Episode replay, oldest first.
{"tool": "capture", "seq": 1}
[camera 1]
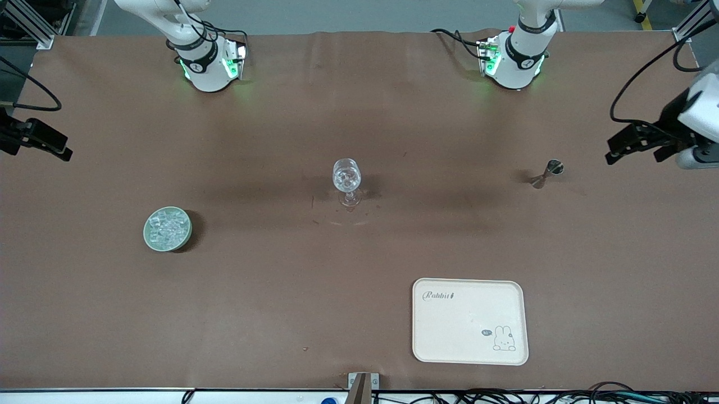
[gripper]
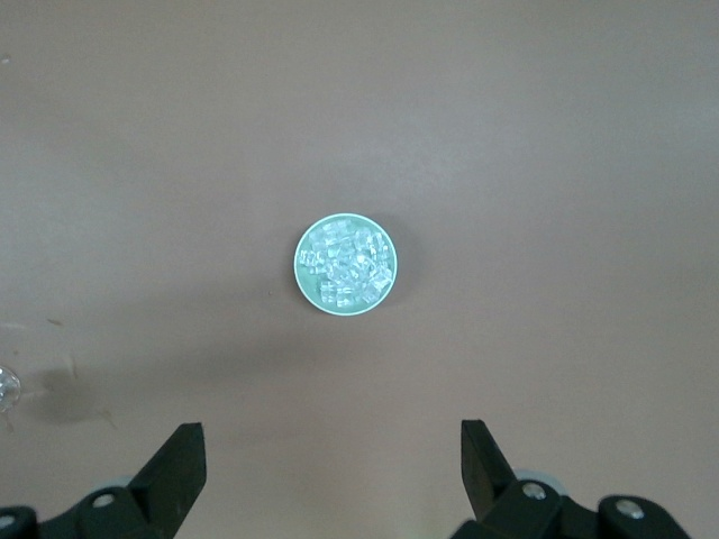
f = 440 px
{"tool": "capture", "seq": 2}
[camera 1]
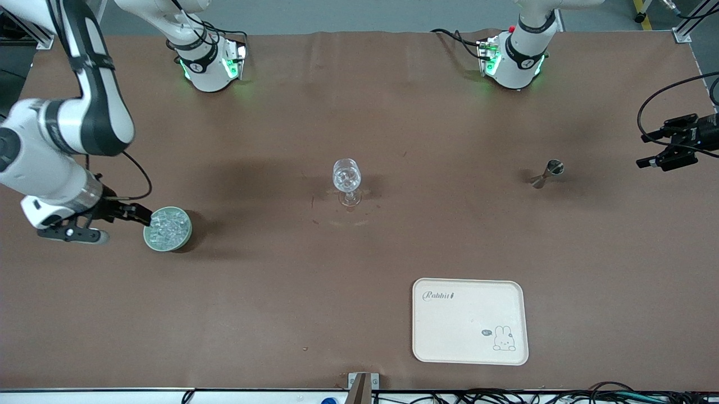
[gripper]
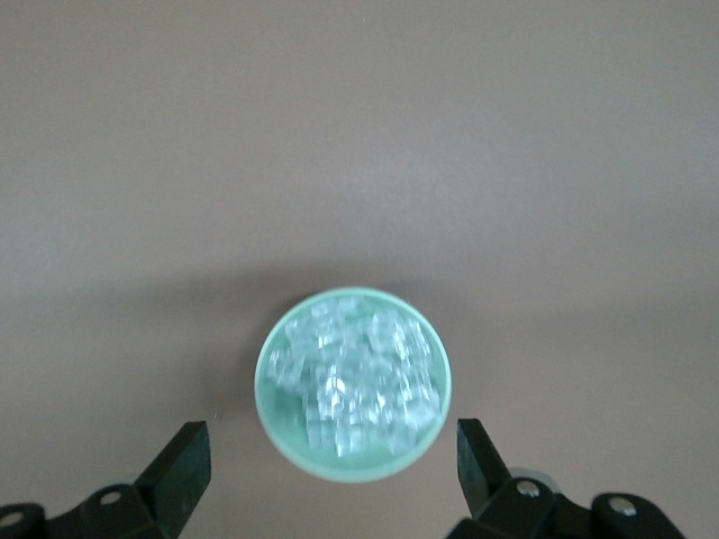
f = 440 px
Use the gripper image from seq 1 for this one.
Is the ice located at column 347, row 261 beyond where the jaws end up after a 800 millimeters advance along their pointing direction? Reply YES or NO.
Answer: NO
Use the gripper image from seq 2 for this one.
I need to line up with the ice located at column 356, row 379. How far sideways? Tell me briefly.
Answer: Something like 8 millimeters right.
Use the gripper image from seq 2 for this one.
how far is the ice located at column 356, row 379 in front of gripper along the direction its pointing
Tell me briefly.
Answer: Approx. 146 millimeters.
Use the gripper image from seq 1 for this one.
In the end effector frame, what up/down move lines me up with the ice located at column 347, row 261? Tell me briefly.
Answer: About 23 millimeters up.
